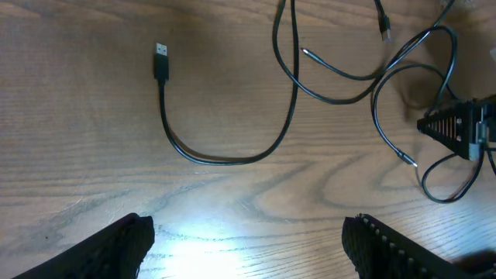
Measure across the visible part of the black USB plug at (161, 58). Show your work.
Actual size ≈ 4.3 cm
Edges: (161, 44), (161, 82)
Size in the image = 82 - 44 = 38 px
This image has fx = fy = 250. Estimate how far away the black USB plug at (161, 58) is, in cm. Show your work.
Distance from the camera = focal length · actual size / size in the image = 250 · 4.3 / 38 = 28.3 cm
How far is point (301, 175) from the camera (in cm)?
32.2
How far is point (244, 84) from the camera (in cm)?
30.5
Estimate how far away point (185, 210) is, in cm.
27.8
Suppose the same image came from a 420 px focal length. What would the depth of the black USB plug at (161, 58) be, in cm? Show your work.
Distance from the camera = focal length · actual size / size in the image = 420 · 4.3 / 38 = 47.5 cm
